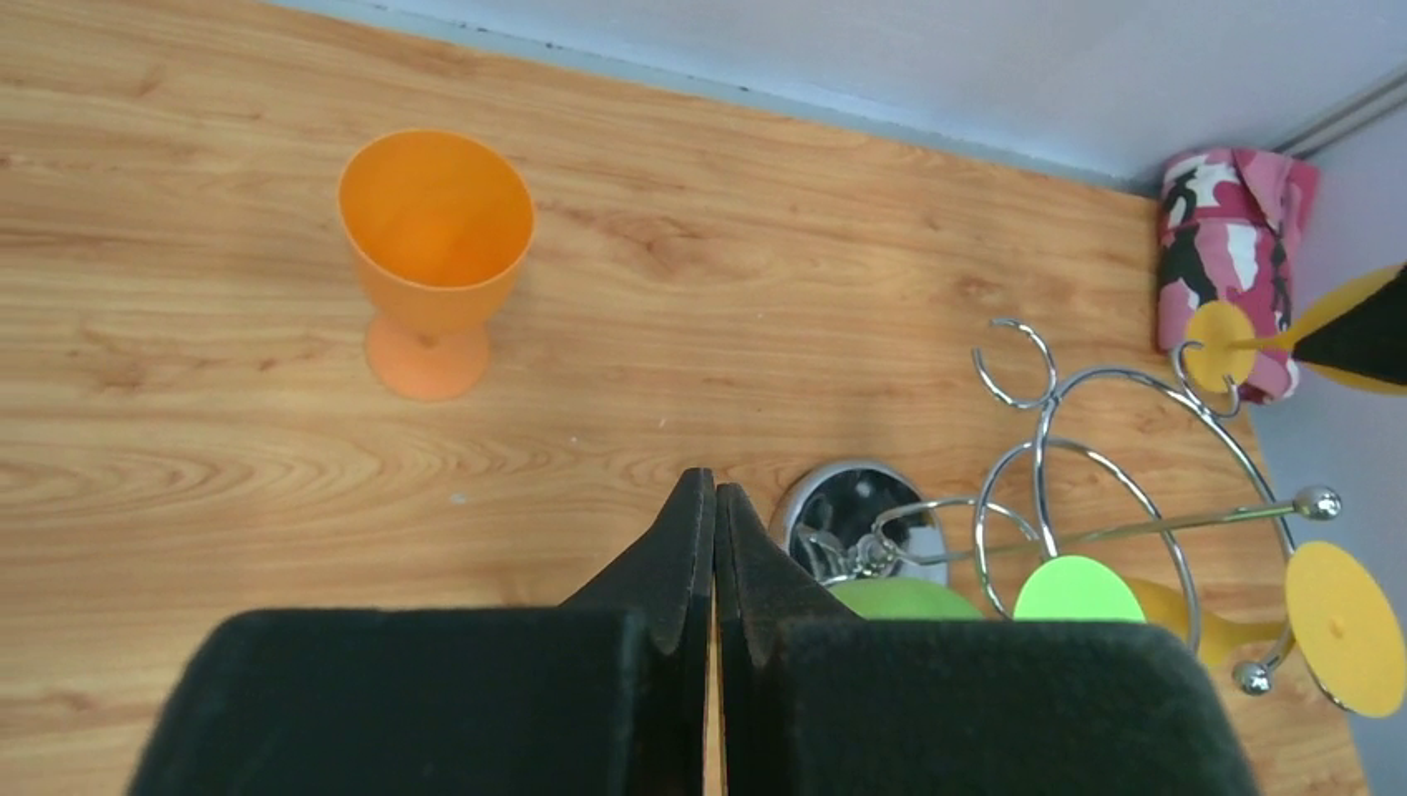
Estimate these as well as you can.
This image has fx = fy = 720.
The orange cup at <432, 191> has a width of 7.5 cm.
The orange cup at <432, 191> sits 35.4 cm from the camera.
